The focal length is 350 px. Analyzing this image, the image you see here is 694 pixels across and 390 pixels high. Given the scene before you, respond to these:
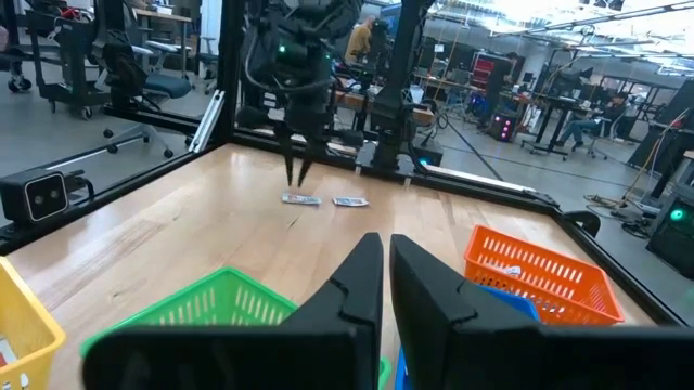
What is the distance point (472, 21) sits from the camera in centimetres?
378.7

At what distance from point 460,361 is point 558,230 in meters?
0.774

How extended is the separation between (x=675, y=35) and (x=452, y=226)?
460.4cm

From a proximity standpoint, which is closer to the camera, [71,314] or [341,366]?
[341,366]

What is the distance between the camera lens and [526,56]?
3.865 meters

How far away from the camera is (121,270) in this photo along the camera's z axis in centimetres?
36.7

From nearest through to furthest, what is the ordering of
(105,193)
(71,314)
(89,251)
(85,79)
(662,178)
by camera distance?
(71,314) → (89,251) → (105,193) → (85,79) → (662,178)

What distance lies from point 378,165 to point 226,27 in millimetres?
441

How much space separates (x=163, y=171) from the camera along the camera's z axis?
61.8 centimetres

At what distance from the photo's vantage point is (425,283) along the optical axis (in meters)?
0.074

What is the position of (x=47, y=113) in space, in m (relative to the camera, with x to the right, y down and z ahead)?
(-2.500, -0.701, 2.960)

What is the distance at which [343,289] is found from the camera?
7.1 cm

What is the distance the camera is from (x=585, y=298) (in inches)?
16.98

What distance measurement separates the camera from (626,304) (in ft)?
1.625

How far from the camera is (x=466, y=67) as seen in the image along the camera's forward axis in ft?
12.847

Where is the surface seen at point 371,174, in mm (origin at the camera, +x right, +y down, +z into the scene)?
(60, -48, 791)

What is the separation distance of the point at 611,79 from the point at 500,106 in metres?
1.181

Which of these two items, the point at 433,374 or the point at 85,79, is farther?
the point at 85,79

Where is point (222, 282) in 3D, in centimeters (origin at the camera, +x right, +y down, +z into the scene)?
(-9.6, 6.8, 28.2)

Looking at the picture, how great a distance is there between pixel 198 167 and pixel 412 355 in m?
0.664

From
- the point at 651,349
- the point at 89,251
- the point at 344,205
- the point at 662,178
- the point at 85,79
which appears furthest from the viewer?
the point at 662,178

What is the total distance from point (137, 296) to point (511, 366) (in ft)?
1.226

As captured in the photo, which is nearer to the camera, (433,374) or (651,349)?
(651,349)
